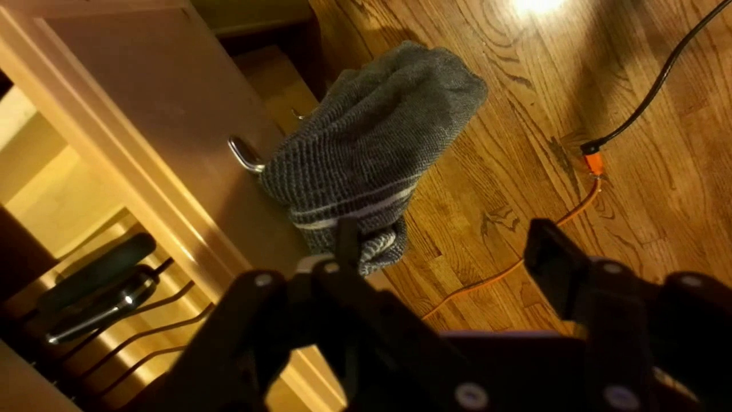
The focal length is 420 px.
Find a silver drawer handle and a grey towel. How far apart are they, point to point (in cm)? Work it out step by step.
Silver drawer handle: at (245, 155), depth ≈ 24.6 cm
Grey towel: at (344, 169), depth ≈ 25.4 cm
Offset in the image plane ≈ 5.8 cm
Depth offset = 25.4 - 24.6 = 0.8 cm
Total distance = √(offset in the image plane² + depth offset²) = √(5.8² + 0.8²) = 5.9 cm
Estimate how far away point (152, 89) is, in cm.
21.3
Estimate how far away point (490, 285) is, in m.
1.22
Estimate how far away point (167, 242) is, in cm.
19.4
